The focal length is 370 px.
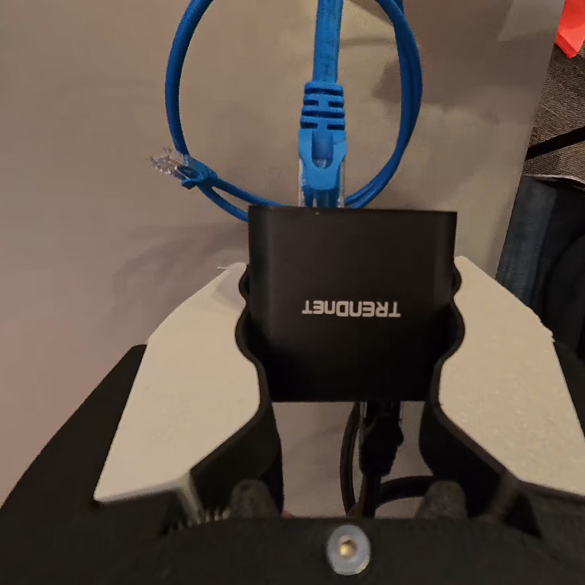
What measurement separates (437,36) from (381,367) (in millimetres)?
328

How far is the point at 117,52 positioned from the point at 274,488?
31.0 centimetres

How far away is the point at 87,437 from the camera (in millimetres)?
74

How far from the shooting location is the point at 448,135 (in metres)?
0.300

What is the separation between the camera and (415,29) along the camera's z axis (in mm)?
295

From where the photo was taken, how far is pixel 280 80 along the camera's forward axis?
0.276 metres

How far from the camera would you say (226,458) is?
0.068 m

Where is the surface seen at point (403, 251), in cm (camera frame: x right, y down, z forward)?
(2.8, -1.0, 8.9)

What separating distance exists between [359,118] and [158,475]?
0.286 metres

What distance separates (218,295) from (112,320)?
0.568ft

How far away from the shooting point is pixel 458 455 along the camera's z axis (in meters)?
0.063

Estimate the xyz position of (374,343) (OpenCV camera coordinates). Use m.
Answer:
(0.022, 0.013, 0.093)

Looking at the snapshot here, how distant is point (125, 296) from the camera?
10.16 inches

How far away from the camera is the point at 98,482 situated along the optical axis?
0.066m

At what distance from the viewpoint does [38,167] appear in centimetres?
25.1

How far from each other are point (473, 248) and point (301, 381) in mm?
266

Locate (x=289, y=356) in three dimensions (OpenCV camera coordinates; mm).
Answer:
(0, 17, 96)
